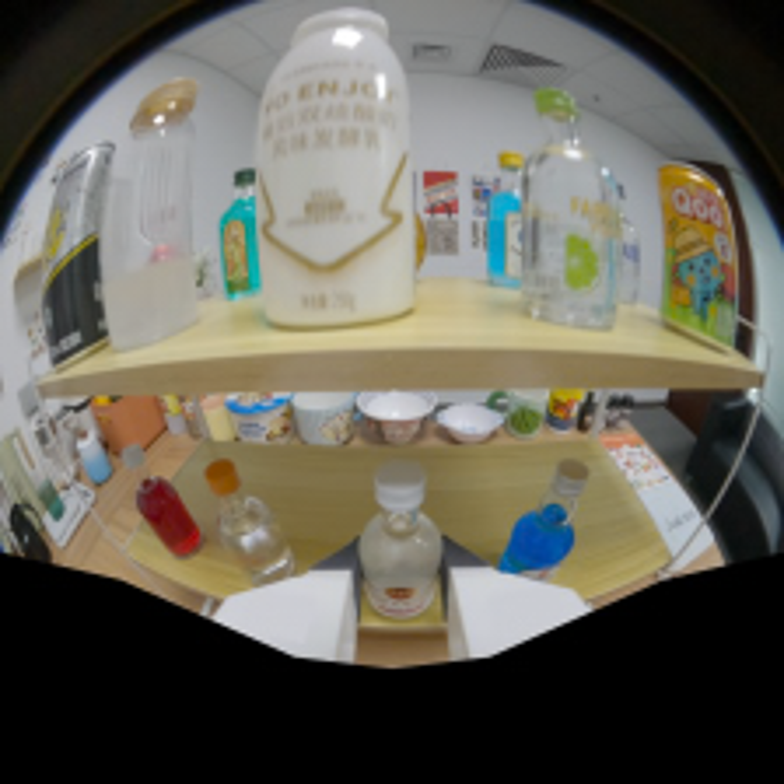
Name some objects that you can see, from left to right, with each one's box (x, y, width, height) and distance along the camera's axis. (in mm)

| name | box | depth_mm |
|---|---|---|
| red liquid bottle | [122, 444, 81, 112] | 155 |
| clear bottle with orange cap | [206, 458, 88, 126] | 144 |
| blue liquid bottle | [220, 168, 42, 133] | 170 |
| white and blue cup | [224, 392, 70, 52] | 532 |
| white and blue cup | [290, 392, 67, 52] | 531 |
| white bowl | [357, 392, 81, 52] | 506 |
| white bowl | [438, 402, 66, 42] | 604 |
| blue liquid bottle | [486, 150, 36, 137] | 151 |
| blue liquid bottle | [497, 458, 91, 123] | 135 |
| clear bottle with green cap | [522, 88, 98, 241] | 69 |

